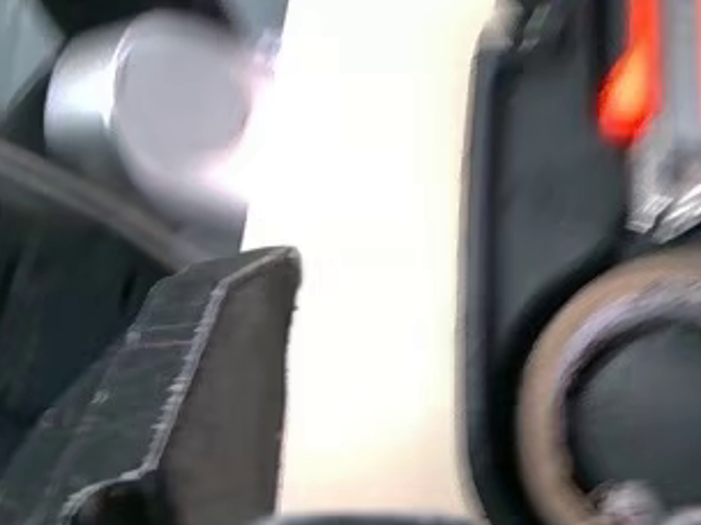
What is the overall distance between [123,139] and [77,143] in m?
0.020

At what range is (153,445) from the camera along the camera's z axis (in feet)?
0.211

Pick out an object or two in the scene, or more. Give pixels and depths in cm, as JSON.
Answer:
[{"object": "tape roll", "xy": [545, 399], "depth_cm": 14.7}]

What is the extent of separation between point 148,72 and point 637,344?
33.1cm

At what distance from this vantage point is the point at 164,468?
0.210 feet

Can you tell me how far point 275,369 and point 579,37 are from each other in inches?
4.22

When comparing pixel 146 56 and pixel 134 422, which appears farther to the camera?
pixel 146 56

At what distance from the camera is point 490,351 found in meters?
0.156

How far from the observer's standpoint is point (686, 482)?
0.452 feet

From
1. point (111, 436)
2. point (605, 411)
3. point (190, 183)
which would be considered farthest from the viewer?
point (190, 183)

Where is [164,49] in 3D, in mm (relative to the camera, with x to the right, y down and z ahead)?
(-86, -101, 441)

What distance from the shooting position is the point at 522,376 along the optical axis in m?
0.155

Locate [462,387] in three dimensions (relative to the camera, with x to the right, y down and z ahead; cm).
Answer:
(2.0, 2.2, 15.7)

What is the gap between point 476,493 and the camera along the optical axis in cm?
15.2

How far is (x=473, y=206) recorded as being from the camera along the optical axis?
0.164 m

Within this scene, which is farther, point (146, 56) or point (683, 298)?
point (146, 56)

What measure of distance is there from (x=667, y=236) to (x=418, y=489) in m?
0.065

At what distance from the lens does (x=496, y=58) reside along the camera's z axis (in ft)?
0.561
